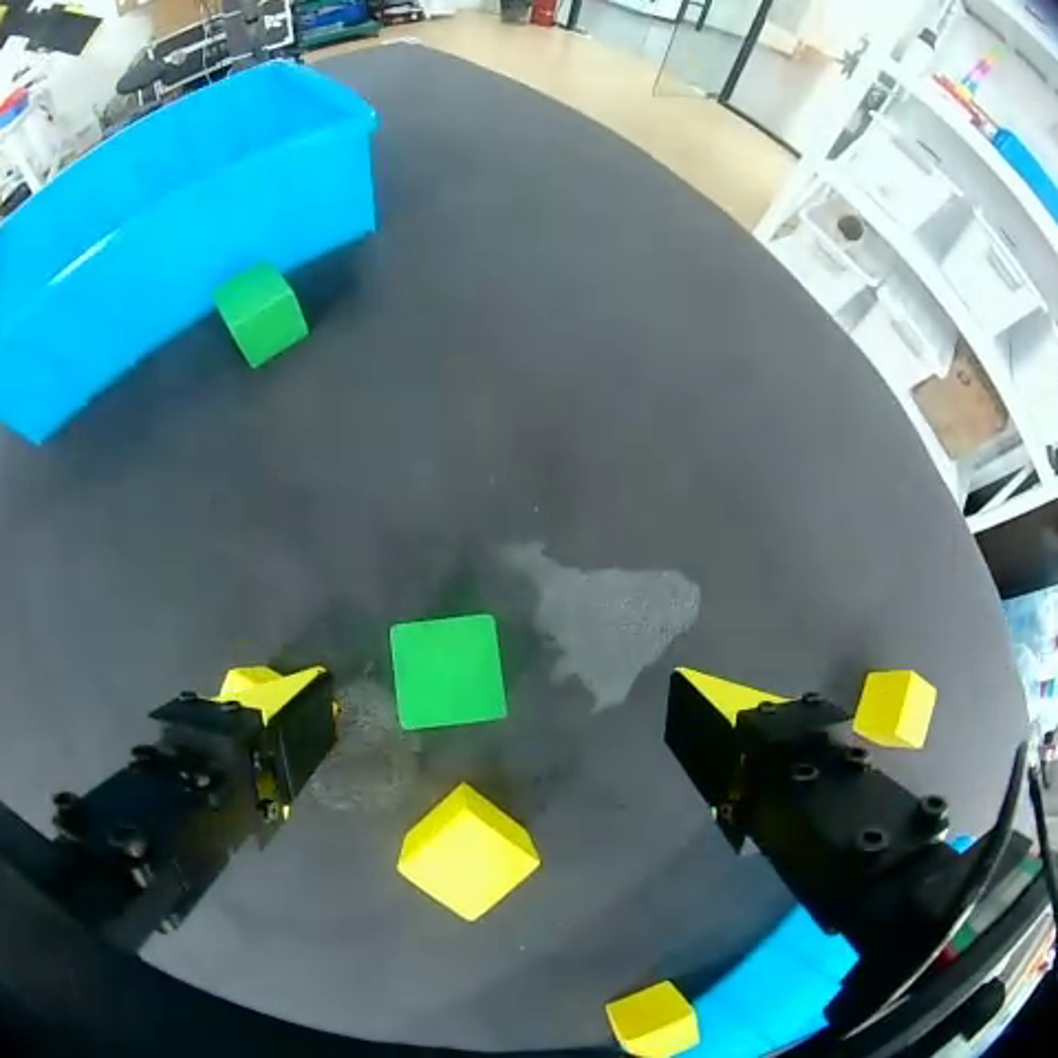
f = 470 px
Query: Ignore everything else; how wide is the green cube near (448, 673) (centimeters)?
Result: 3.0 centimeters
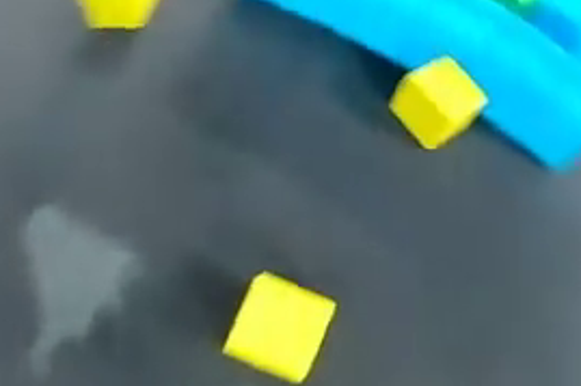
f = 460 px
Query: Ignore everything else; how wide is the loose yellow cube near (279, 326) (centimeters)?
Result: 3.3 centimeters
